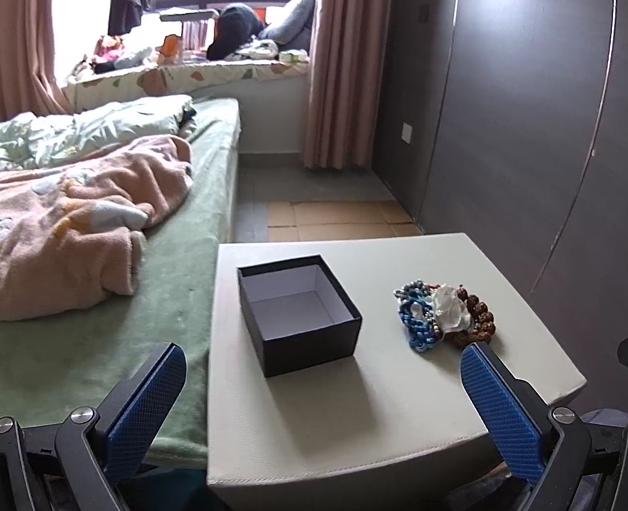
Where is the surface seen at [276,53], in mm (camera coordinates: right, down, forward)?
(-224, -1168, 1654)

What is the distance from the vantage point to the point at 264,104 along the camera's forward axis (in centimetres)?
170.9

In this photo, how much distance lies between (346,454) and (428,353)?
157 mm

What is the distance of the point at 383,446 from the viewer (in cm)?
25.5

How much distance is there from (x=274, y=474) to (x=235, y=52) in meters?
2.067

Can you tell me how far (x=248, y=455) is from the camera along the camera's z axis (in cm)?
24.3

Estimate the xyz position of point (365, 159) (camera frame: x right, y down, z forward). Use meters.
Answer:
(0.305, -0.571, 1.892)

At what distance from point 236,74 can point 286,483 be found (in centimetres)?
183.2

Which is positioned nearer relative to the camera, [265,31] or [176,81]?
[176,81]

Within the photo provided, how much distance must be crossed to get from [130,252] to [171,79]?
5.180 feet

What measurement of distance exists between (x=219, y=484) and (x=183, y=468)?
0.139 feet

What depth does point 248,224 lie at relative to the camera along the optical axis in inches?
55.46

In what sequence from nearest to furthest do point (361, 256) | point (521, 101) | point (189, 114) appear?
1. point (361, 256)
2. point (521, 101)
3. point (189, 114)

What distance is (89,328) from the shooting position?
334 millimetres

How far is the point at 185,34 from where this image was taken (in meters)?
1.934

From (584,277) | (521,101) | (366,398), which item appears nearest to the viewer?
(366,398)

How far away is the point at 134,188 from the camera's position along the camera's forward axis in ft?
1.738

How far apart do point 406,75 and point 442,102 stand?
1.257 feet

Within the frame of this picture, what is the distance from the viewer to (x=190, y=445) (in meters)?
0.248

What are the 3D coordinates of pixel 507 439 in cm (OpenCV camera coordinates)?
(5.5, 5.3, 7.2)

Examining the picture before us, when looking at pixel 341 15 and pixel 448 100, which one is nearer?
pixel 448 100

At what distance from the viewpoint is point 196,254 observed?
476 mm
